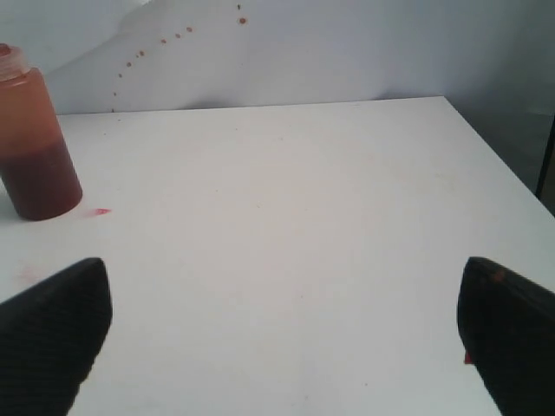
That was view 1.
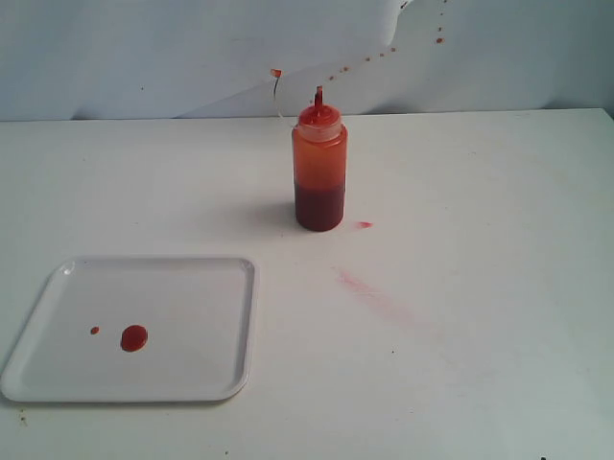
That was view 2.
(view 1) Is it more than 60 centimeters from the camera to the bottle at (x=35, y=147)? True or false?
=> false
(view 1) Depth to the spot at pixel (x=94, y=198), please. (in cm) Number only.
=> 50.1
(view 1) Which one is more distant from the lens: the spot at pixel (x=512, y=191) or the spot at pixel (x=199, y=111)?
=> spot at pixel (x=199, y=111)
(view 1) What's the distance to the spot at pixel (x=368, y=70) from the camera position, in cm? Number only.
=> 71.2
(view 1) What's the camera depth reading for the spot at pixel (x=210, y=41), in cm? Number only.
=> 67.7
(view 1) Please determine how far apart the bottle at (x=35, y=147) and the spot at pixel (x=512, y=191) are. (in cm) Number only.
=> 50.7
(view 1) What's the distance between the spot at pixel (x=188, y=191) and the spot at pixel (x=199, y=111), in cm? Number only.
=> 25.8
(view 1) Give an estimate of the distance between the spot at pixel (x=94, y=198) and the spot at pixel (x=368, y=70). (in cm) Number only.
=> 47.1
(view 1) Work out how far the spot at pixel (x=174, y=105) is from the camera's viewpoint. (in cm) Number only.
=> 73.2
